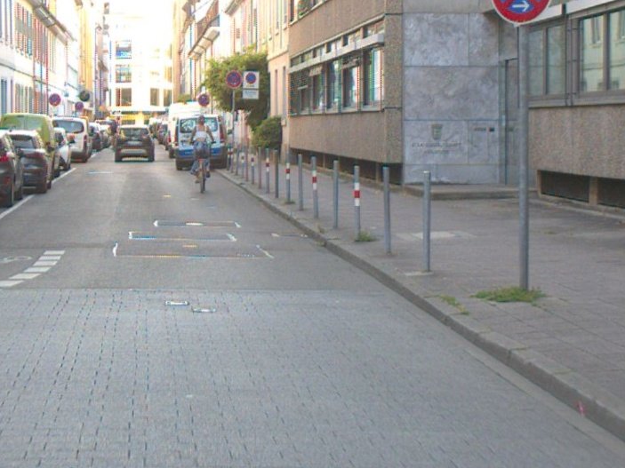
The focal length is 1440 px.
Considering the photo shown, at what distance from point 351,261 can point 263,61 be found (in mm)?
44242

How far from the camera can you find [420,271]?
48.3 ft

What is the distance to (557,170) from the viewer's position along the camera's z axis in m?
26.8

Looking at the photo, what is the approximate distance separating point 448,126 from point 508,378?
869 inches

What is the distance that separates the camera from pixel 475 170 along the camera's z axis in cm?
3108

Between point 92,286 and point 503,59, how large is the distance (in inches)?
719

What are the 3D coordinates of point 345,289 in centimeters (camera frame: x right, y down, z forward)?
(31, 51, 1410)

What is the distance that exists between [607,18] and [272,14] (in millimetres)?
38816

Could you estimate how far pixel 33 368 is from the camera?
910 centimetres

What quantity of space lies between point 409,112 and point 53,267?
16.2m

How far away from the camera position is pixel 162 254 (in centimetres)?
1747

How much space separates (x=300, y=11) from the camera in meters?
47.6

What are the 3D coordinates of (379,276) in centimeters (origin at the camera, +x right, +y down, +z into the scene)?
(70, 42, 1541)

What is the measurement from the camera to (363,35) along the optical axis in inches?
1345

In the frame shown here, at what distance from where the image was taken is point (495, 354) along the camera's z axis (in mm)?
10152

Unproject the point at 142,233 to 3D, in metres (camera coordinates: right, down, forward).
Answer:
(-2.45, -0.01, 20.68)

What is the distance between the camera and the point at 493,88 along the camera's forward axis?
3098 cm
